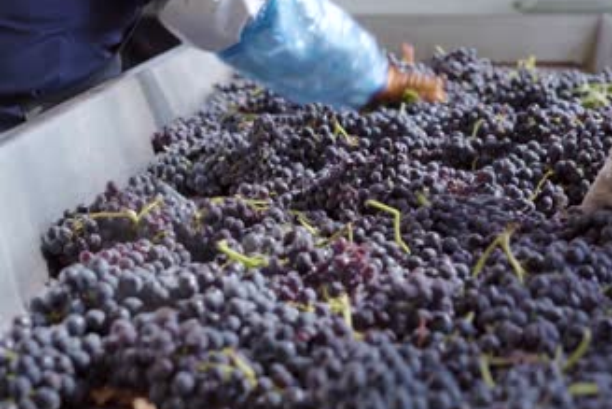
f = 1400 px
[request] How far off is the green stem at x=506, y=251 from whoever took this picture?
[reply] 1.06 m
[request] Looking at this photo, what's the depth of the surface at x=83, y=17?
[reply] 1.41 m
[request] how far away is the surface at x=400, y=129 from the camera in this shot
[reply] 1.45 m
